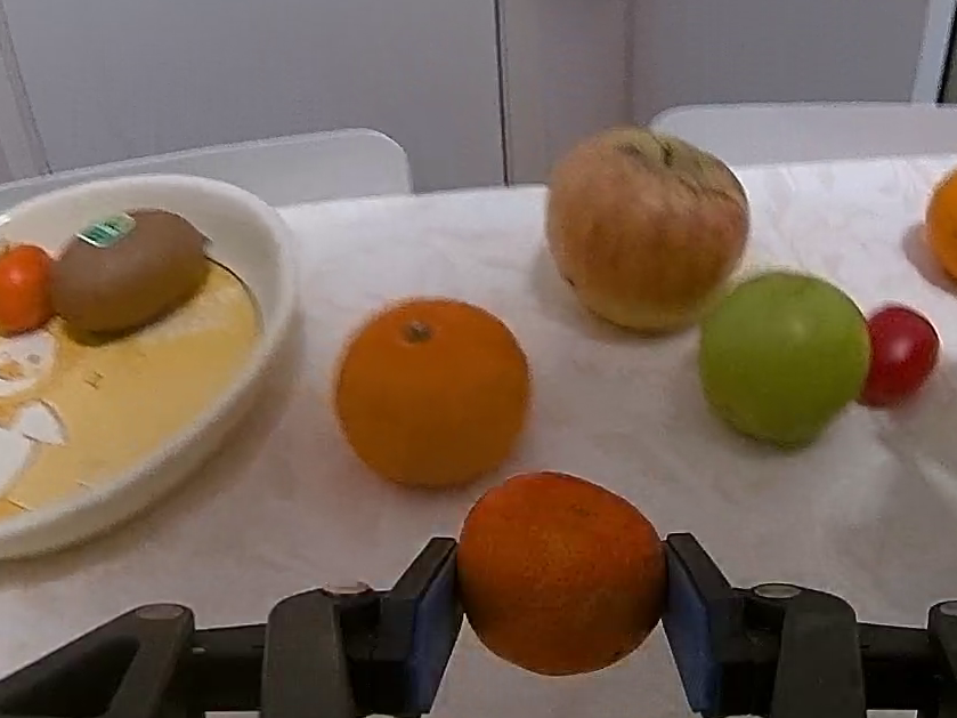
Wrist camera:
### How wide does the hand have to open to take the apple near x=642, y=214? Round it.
7 cm.

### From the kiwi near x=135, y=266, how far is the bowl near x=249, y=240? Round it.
5 cm.

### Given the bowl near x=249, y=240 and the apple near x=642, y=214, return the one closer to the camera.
The apple.

